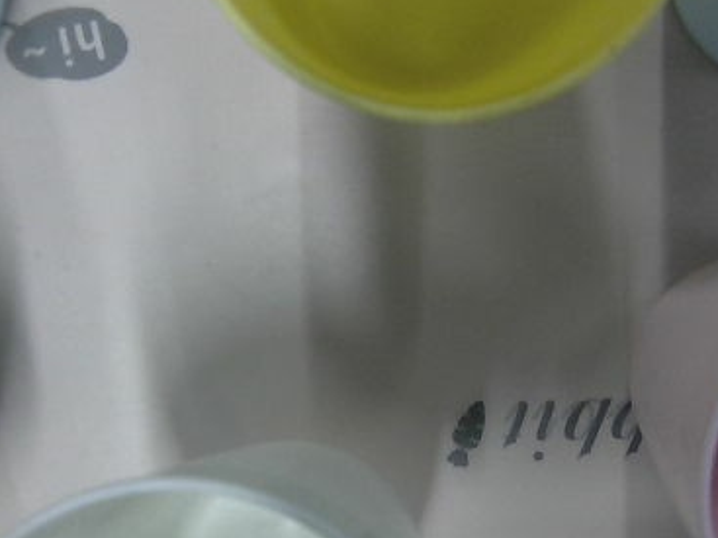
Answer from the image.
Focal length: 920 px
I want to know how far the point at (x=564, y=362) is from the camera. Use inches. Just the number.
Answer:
8.4
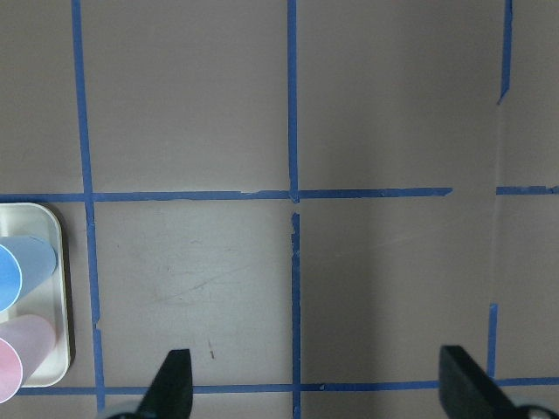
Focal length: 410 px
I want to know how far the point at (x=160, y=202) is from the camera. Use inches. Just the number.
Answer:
18.4
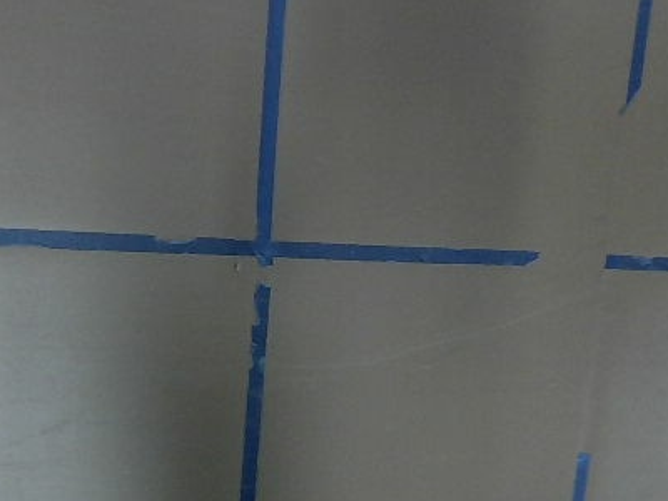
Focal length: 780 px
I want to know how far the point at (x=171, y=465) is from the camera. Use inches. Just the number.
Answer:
18.4
